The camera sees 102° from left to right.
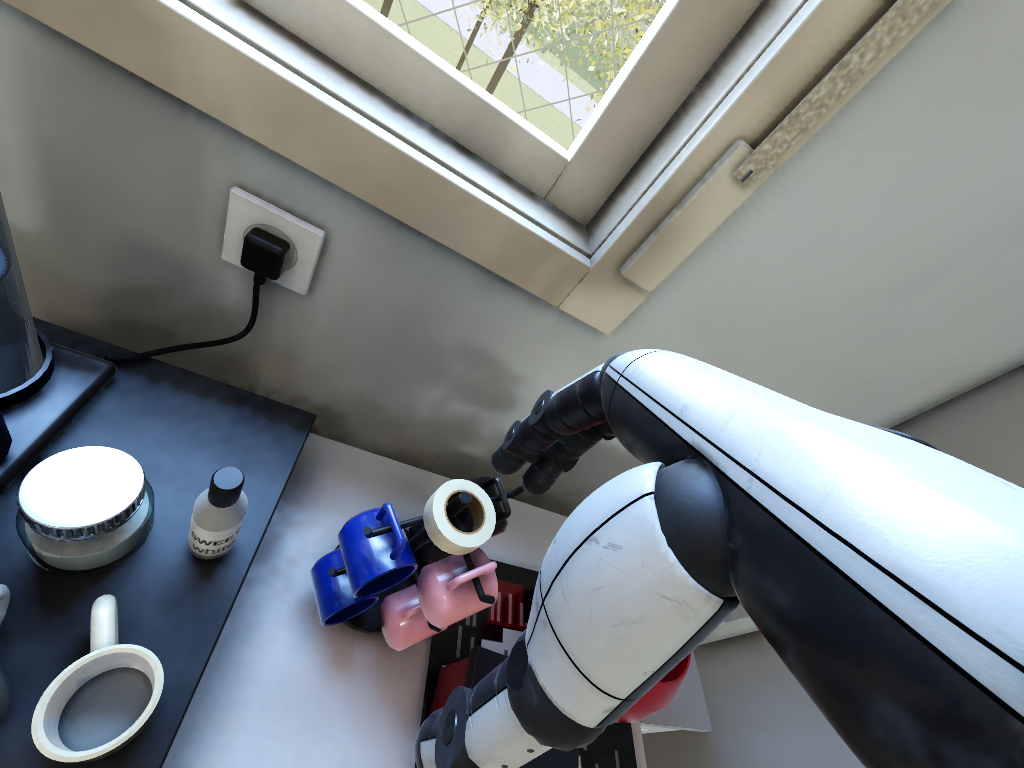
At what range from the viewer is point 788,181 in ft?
1.221

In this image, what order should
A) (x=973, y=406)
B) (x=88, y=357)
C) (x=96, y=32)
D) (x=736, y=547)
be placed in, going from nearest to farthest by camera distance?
(x=736, y=547)
(x=96, y=32)
(x=88, y=357)
(x=973, y=406)

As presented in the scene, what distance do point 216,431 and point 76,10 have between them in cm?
31.7

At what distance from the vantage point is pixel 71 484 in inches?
10.17

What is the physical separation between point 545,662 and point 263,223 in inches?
17.38

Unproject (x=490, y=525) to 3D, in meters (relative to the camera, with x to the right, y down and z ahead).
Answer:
(-0.019, 0.122, 0.361)

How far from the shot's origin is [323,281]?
17.89 inches

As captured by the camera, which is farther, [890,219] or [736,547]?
[890,219]

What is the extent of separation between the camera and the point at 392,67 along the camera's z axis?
359 mm

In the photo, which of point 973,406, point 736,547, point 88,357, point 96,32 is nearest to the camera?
point 736,547

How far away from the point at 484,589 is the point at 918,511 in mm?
351

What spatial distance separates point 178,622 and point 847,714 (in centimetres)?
39.7

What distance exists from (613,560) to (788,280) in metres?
0.464

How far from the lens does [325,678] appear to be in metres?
0.409

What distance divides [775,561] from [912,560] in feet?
0.063

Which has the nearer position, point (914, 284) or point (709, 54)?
point (709, 54)

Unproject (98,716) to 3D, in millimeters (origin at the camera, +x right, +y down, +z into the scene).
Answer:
(-252, 203, 256)

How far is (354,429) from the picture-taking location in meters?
0.642

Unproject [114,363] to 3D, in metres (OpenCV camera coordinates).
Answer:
(-0.361, -0.019, 0.381)

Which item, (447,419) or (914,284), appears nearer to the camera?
(914,284)

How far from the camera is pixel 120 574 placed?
0.302m

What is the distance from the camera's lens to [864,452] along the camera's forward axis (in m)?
0.076

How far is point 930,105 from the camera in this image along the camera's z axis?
12.97 inches
